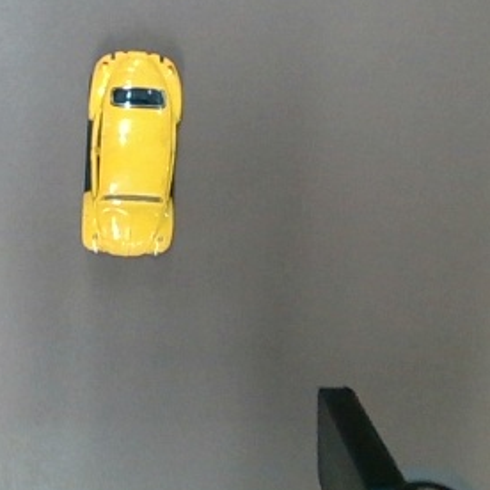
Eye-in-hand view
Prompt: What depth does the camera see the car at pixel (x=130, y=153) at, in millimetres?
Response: That's 340mm.

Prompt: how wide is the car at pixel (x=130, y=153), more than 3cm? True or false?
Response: True.

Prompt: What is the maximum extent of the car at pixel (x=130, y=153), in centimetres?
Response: It's 10.6cm long.

